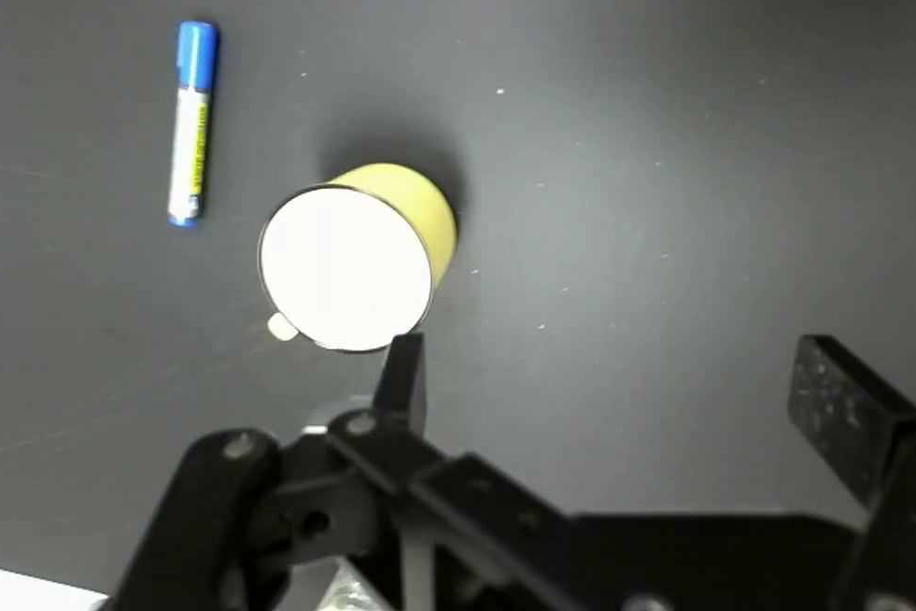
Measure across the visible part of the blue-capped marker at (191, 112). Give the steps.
Actual span ~ 13.0 cm
Edges: (182, 225), (199, 21)
Span in pixels = sqrt((199 - 182)**2 + (225 - 21)**2) = 205 px
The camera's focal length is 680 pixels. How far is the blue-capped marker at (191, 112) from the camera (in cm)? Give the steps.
Distance = focal length * actual span / span in pixels = 680 * 13.0 / 205 = 43.1 cm
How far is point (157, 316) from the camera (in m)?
0.502
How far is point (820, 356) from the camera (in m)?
0.146
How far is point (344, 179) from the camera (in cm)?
38.1
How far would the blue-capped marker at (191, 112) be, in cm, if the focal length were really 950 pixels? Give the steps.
Distance = focal length * actual span / span in pixels = 950 * 13.0 / 205 = 60.2 cm
